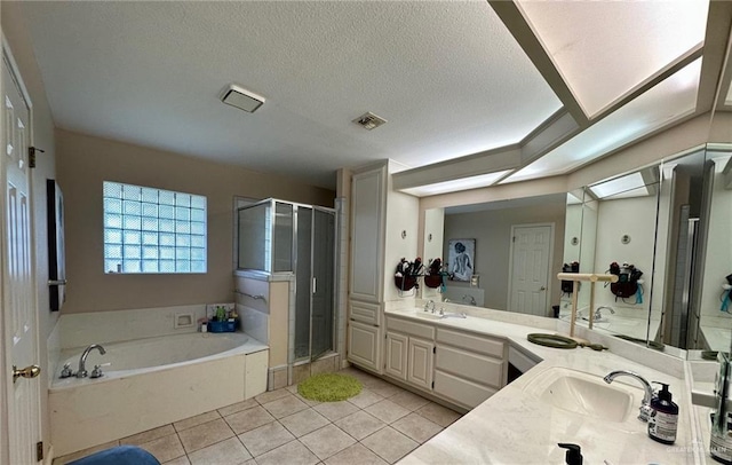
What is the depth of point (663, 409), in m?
0.932
